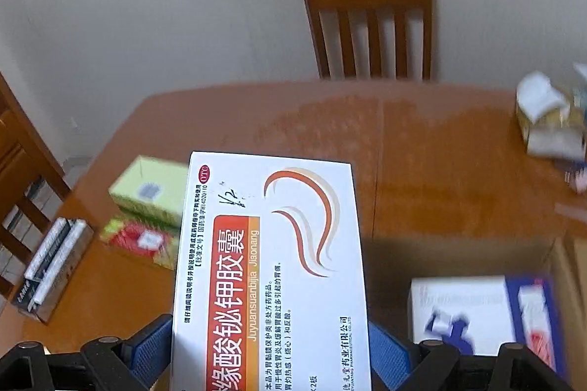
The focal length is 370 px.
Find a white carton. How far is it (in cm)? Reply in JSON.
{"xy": [269, 342], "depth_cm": 11.3}
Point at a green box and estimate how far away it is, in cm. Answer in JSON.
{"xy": [151, 190], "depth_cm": 40.4}
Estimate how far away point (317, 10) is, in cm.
88.8
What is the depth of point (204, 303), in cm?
11.8
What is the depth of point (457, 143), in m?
0.432
